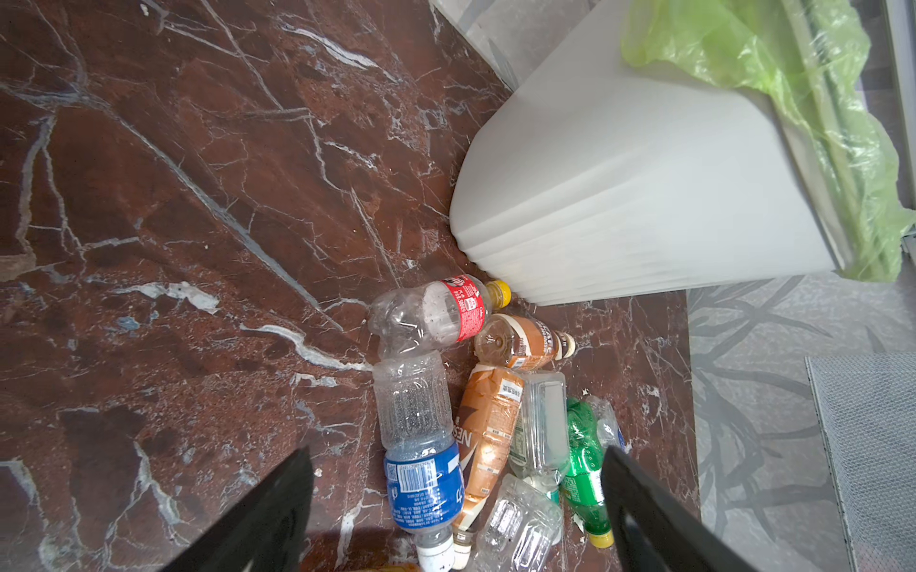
If I tell you to grab whichever is farther left in the image, which do you take, the green bottle seen at (580, 487) or the blue label seen at (427, 481)?
the blue label
If the blue label seen at (427, 481) were shoved sideways into the green bottle seen at (580, 487), which side of the blue label seen at (427, 481) would take the hit, right or left, as the camera sees it?
right
